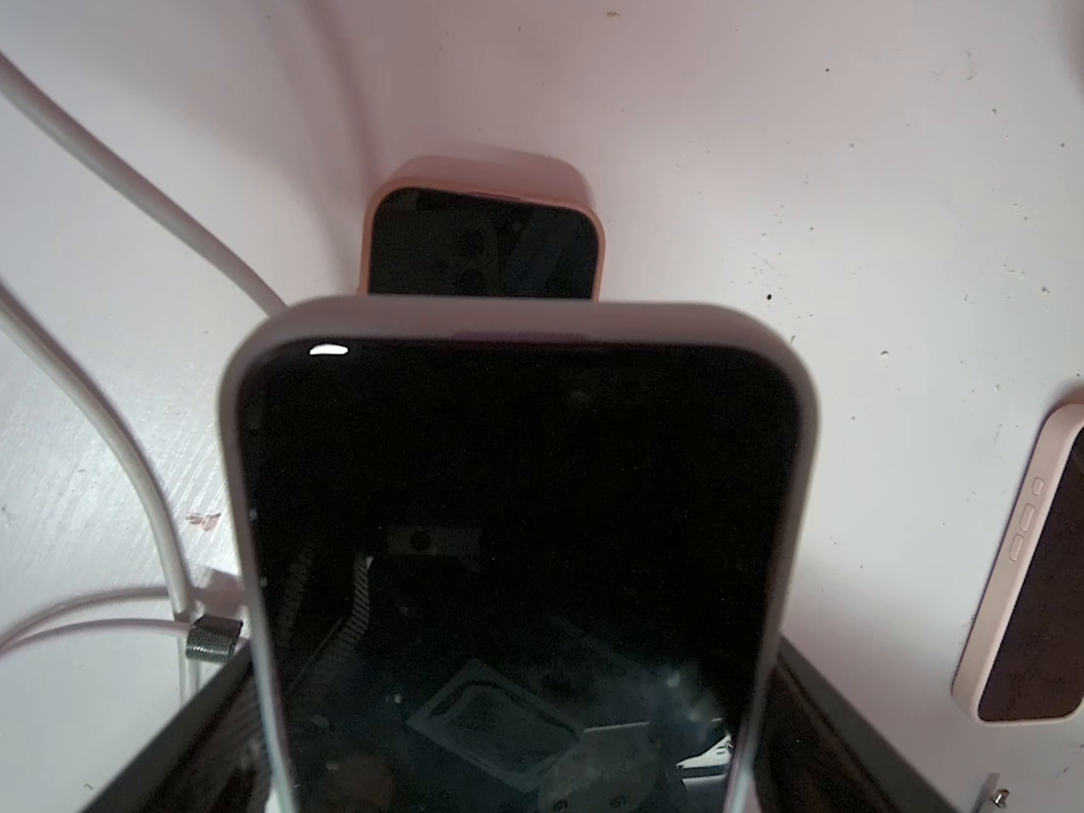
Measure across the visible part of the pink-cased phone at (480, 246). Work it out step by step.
True size ~ 7.2 cm
Edge pixels: (366, 235), (600, 259)
Apparent size = sqrt((600 - 366)**2 + (259 - 235)**2) = 235 px
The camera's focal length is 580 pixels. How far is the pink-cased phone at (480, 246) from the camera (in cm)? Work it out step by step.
Depth = focal length * true size / apparent size = 580 * 7.2 / 235 = 17.8 cm
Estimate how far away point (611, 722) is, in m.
0.085
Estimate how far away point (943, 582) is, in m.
0.266
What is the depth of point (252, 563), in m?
0.073
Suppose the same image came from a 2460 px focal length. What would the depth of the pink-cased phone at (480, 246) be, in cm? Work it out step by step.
Depth = focal length * true size / apparent size = 2460 * 7.2 / 235 = 75.4 cm
